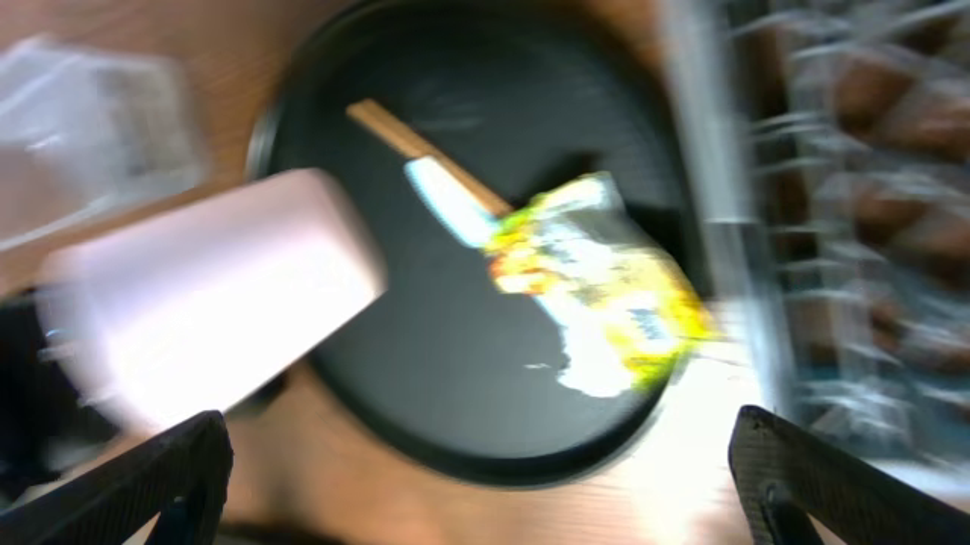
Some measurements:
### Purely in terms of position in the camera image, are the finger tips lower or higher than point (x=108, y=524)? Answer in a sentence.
In the camera image, the finger tips appear higher than point (x=108, y=524).

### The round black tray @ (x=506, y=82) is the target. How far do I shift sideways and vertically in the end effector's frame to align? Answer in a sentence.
The in-plane displacement from the gripper axis to the round black tray @ (x=506, y=82) amounts to 0.01 m to the right and 0.05 m up.

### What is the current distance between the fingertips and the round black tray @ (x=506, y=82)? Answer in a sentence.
The distance from the fingertips to the round black tray is 0.25 m.

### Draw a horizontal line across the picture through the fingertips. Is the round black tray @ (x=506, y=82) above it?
Yes.

